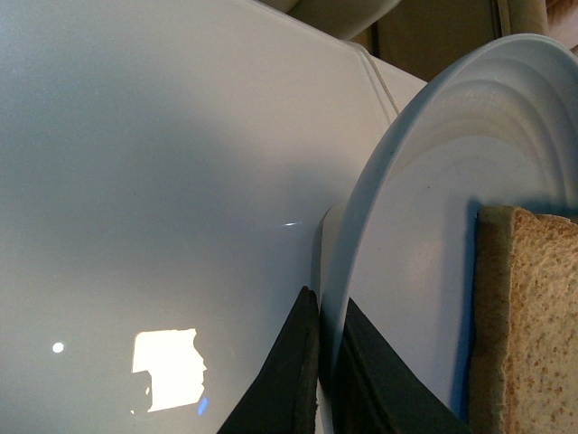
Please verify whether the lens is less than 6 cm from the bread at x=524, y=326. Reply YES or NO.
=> NO
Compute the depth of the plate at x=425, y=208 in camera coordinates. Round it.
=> around 13 cm
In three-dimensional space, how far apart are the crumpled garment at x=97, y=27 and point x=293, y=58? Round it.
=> crumpled garment not found
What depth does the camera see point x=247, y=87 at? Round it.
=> around 45 cm
